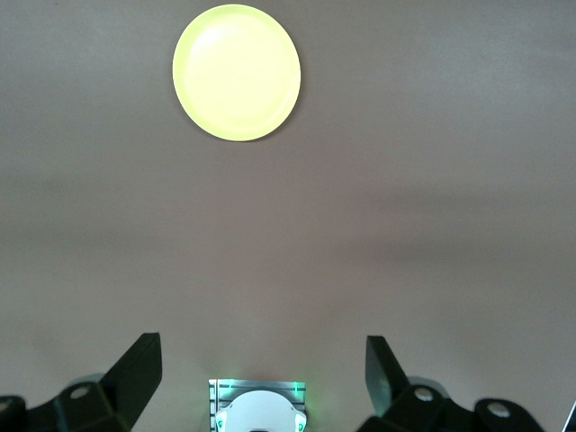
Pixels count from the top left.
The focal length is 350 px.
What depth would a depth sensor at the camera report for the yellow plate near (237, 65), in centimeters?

50.7

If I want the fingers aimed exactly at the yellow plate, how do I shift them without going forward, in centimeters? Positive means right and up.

[-6.3, 24.1]

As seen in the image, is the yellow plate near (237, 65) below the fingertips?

no

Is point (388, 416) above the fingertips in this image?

no

